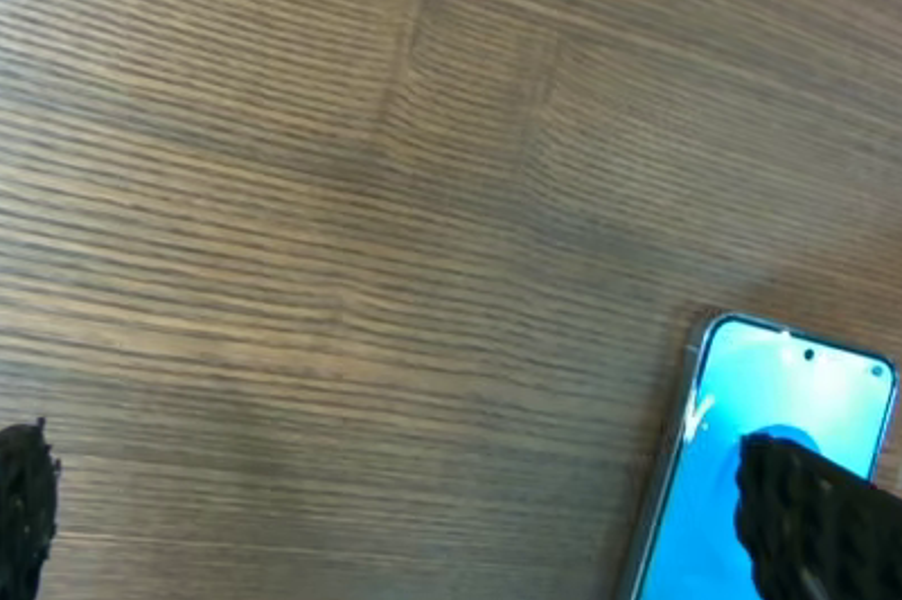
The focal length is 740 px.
Please estimate how far the phone lies ahead of the gripper tips along its pointing axis.
8.8 cm along the approach axis.
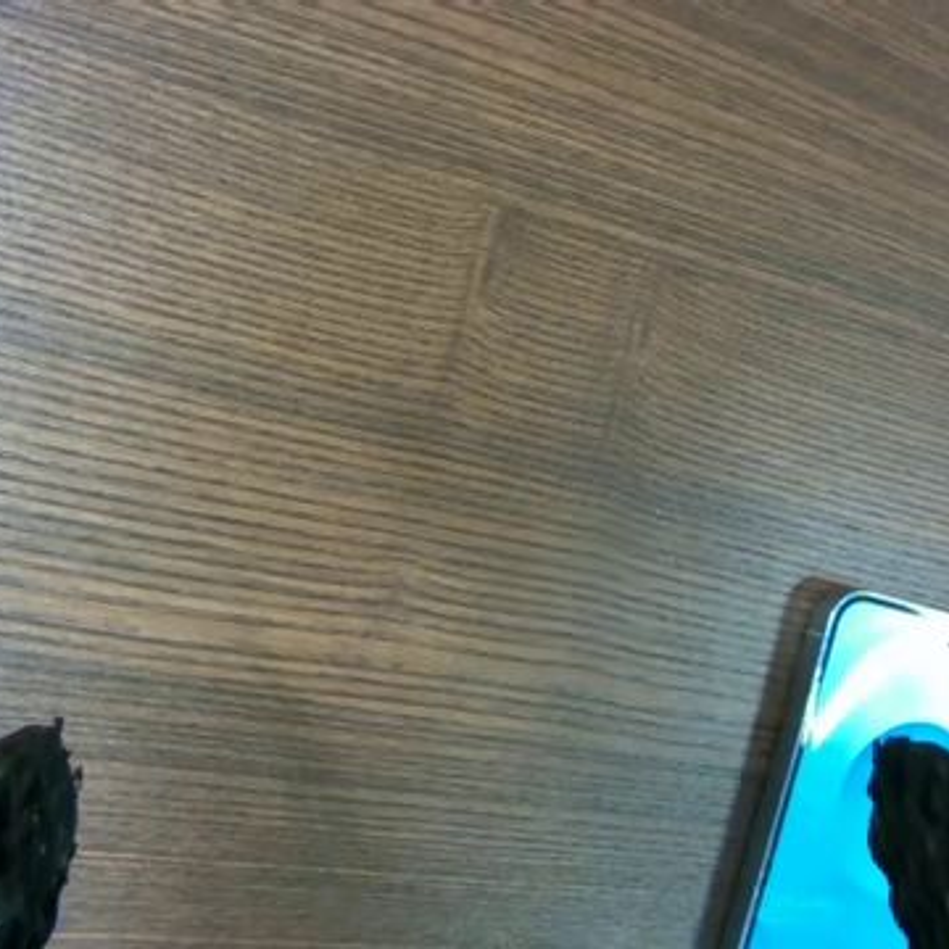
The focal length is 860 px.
Please estimate how far the phone lies ahead of the gripper tips along its pointing axis.
8.9 cm along the approach axis.
